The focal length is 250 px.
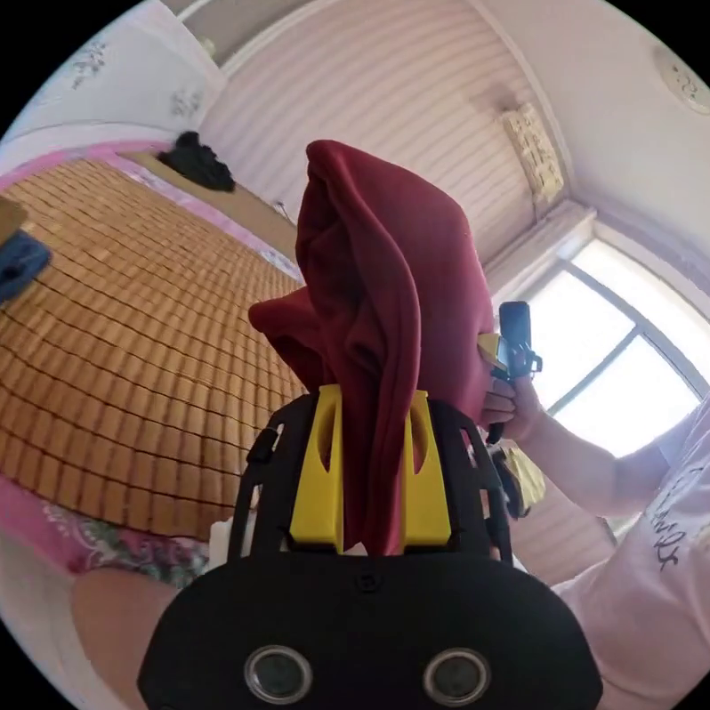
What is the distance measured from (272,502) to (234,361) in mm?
333

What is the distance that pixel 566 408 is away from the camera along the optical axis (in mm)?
1370

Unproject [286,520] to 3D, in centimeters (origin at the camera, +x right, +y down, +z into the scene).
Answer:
(-2.0, 4.5, 5.9)

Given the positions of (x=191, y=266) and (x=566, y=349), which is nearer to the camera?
(x=191, y=266)

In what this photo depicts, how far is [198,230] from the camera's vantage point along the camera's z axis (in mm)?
561

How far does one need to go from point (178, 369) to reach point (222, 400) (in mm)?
69

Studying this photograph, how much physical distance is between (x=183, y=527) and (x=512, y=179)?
105.29 inches

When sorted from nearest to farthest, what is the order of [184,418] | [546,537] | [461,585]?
[461,585] → [184,418] → [546,537]

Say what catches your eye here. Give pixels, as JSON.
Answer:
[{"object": "woven bamboo mat", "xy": [117, 340]}, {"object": "red long sleeve", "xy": [375, 304]}]

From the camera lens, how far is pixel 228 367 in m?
0.338

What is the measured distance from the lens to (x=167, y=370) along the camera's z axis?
0.258 metres

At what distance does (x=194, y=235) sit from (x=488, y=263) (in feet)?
7.398

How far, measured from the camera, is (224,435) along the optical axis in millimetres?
260

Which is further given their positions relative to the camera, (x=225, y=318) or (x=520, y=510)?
(x=520, y=510)

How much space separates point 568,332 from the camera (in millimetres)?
1577

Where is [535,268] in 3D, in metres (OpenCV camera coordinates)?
(1.516, -0.794, 1.759)

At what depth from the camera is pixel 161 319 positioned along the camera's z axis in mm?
298

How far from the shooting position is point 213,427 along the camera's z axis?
256 millimetres
